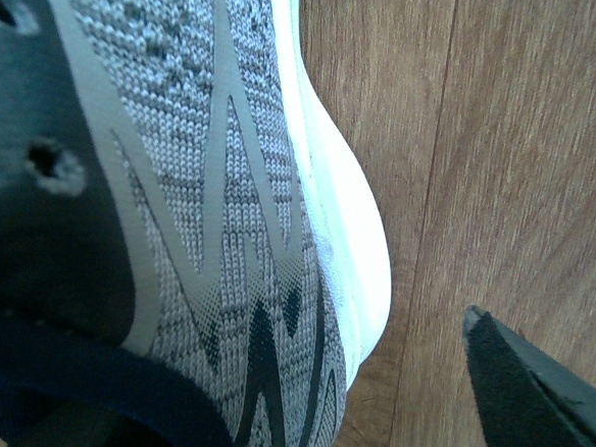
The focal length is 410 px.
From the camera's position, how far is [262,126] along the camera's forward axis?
7.4 cm

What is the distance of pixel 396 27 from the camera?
115 millimetres

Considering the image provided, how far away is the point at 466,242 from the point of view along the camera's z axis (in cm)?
13.4

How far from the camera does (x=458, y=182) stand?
127 millimetres

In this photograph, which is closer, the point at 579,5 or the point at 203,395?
the point at 203,395

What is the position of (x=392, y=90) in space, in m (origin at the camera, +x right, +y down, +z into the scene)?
(0.028, -0.040, 0.122)

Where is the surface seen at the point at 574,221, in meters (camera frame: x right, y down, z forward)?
(0.082, 0.000, 0.122)

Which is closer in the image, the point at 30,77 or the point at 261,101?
the point at 30,77

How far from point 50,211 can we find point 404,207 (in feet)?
0.372

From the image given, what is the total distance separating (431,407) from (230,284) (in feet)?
0.469

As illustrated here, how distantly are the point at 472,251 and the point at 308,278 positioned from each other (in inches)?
3.02

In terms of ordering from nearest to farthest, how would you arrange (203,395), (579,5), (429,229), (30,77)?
(30,77), (203,395), (579,5), (429,229)

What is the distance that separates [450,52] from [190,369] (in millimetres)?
106

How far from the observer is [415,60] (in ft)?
0.385

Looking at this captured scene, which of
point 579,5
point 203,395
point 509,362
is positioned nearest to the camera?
point 203,395

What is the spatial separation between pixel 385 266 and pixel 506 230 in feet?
0.130

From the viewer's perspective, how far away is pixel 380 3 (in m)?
0.114

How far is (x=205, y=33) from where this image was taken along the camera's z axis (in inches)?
2.43

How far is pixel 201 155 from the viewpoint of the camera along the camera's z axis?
60 mm

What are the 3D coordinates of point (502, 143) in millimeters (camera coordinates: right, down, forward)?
(59, -23, 119)

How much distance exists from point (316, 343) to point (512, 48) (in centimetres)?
9.3

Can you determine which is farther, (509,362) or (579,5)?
(579,5)

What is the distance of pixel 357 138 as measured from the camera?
0.430 ft
